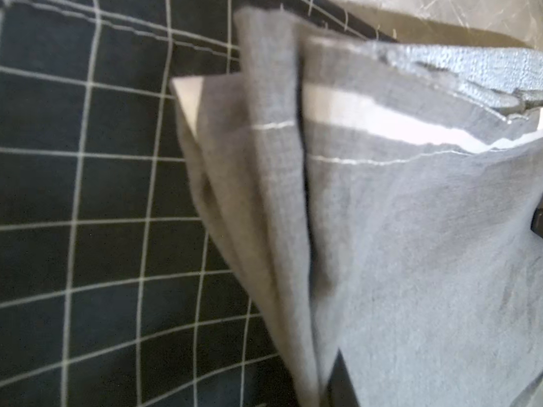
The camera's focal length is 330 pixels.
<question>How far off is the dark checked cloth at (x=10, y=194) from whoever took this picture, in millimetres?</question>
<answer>81 mm</answer>
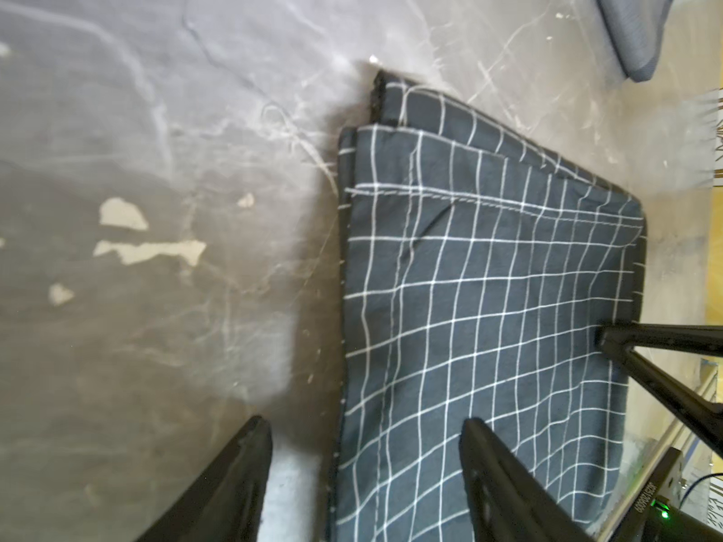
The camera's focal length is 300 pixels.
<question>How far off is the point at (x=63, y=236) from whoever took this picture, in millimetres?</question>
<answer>71 mm</answer>
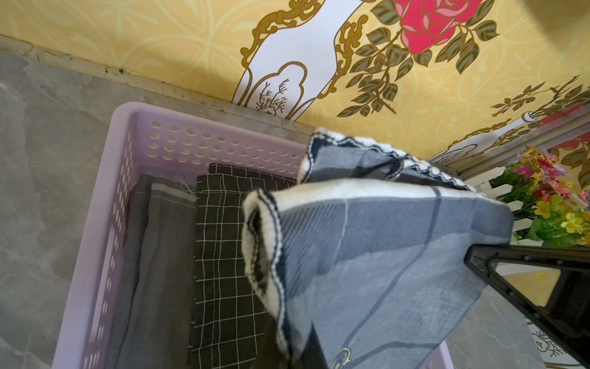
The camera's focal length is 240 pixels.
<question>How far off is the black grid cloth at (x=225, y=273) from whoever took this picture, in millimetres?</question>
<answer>233 mm</answer>
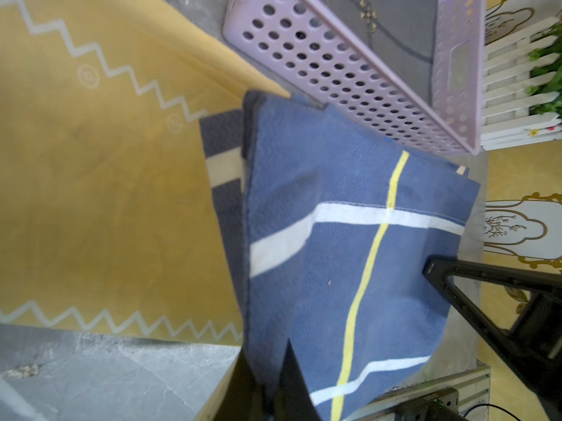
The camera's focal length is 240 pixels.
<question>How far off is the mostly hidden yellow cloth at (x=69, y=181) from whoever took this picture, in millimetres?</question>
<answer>123 mm</answer>
